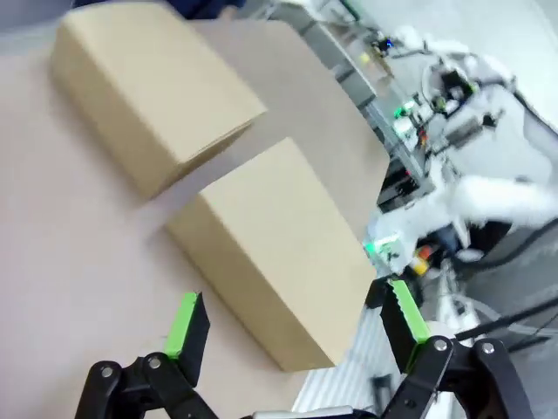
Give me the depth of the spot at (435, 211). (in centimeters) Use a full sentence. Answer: Seen from the camera, the spot at (435, 211) lies at a depth of 87.2 cm.
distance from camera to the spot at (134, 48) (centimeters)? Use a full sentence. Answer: The camera's distance to the spot at (134, 48) comes out to 30.3 cm.
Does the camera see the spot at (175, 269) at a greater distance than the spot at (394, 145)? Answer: No.
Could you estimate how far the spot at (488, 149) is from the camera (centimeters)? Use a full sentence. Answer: The z-distance from the camera to the spot at (488, 149) is 300.9 cm.
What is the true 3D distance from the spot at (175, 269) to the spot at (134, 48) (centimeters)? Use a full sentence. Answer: The distance from the spot at (175, 269) to the spot at (134, 48) is 26.0 cm.
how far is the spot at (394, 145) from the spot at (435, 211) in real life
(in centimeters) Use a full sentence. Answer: The spot at (435, 211) and the spot at (394, 145) are 103.6 cm apart.
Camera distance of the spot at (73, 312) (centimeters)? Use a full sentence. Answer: The spot at (73, 312) sits 24.0 cm from the camera.
